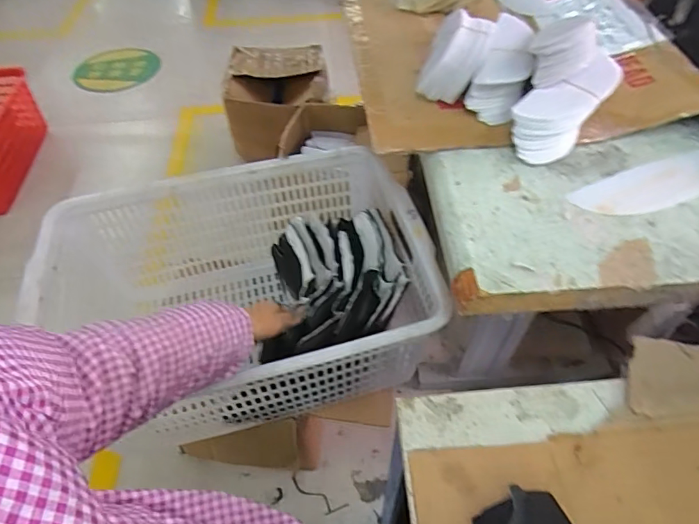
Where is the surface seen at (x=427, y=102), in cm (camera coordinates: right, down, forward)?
(11.1, -22.7, 67.1)

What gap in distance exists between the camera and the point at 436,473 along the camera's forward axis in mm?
418

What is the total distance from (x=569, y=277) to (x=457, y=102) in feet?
1.013

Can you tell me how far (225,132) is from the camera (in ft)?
6.323

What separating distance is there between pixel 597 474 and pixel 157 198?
2.521ft

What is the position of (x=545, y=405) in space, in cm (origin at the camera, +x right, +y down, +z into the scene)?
(19.4, 14.3, 45.8)

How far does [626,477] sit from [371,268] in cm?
46.4

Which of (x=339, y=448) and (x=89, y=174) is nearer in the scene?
(x=339, y=448)

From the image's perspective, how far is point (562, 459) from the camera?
417 mm

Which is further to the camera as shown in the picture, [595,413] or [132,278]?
[132,278]

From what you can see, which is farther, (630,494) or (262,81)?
(262,81)

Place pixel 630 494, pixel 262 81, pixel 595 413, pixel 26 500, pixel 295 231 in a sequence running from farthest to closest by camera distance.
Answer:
pixel 262 81 → pixel 295 231 → pixel 595 413 → pixel 630 494 → pixel 26 500

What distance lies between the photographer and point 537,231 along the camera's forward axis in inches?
20.71

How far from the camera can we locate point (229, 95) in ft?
5.196

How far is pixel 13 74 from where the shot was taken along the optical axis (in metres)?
1.872

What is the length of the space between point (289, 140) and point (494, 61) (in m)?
0.887

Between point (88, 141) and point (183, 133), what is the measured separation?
0.389 metres

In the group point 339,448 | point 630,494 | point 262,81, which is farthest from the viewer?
point 262,81

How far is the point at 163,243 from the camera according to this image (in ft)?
3.000

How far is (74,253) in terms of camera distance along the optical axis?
0.853 metres

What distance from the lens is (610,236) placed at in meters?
0.525

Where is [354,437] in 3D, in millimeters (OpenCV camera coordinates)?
(13, 421, 1114)

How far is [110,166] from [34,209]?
12.58 inches
